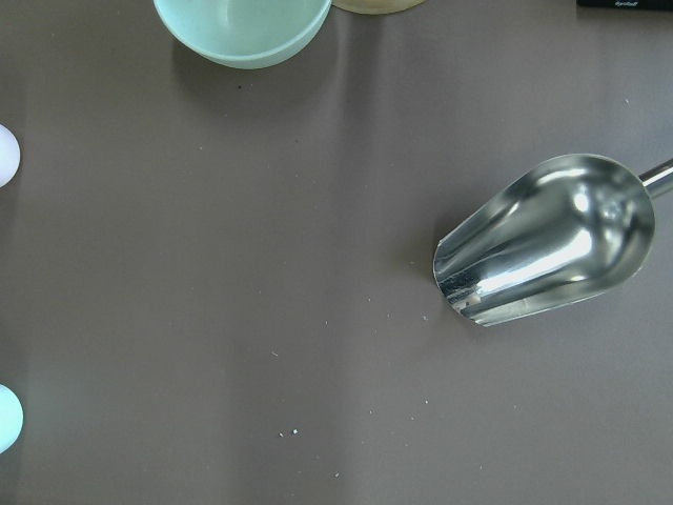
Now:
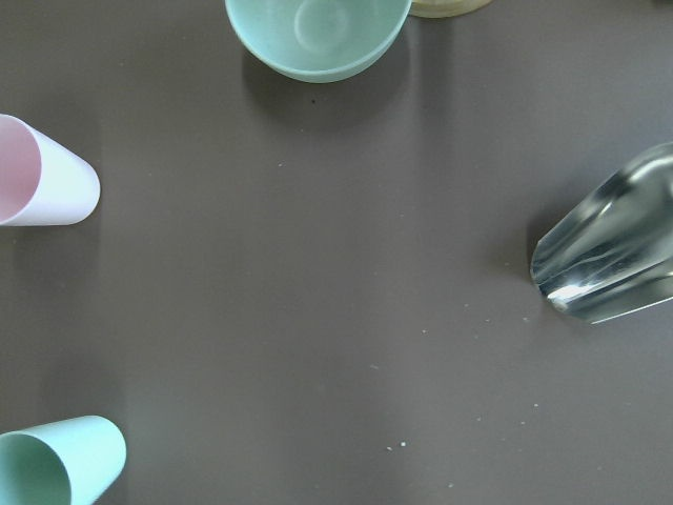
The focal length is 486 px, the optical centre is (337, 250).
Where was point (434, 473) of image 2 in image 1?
[324, 462]
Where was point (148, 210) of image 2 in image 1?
[67, 182]
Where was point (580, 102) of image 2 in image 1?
[497, 109]
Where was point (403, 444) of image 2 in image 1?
[295, 431]
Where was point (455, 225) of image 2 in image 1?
[366, 220]
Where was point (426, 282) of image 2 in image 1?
[332, 274]
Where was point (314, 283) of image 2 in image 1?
[224, 267]
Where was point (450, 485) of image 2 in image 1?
[338, 475]
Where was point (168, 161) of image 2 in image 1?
[91, 135]
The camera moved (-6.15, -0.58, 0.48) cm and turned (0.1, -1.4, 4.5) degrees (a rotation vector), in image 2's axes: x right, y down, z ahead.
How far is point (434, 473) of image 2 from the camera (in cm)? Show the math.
Match in image 1: (324, 462)
Lens distortion: small
With the camera's turn undone = (324, 462) rotated by (-0.1, 1.4, -4.5) degrees = (353, 463)
Shift in x = 353 - 434 = -81 px
Pixels from centre = 353 - 337 = 16 px
Depth = (focal length * move right - pixels from centre * move ahead) / shift = (486 * (-6.15) - 16 * 0.48) / (-81) = (-2988.9 - 7.68) / (-81) = -2996.58 / (-81) = 37.0 cm
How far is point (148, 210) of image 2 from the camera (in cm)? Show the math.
Match in image 1: (67, 182)
Lens distortion: small
With the camera's turn undone = (67, 182) rotated by (-0.1, 1.4, -4.5) degrees = (78, 204)
Shift in x = 78 - 148 = -70 px
Pixels from centre = 78 - 337 = -259 px
Depth = (focal length * move right - pixels from centre * move ahead) / shift = (486 * (-6.15) - (-259) * 0.48) / (-70) = (-2988.9 - (-124.32)) / (-70) = -2864.58 / (-70) = 40.9 cm
